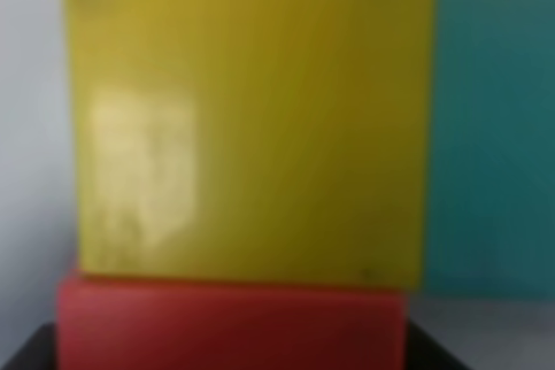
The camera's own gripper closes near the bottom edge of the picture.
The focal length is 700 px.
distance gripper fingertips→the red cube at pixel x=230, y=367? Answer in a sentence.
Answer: The straight-line distance between the gripper tips and the red cube at pixel x=230, y=367 is 1.1 in.
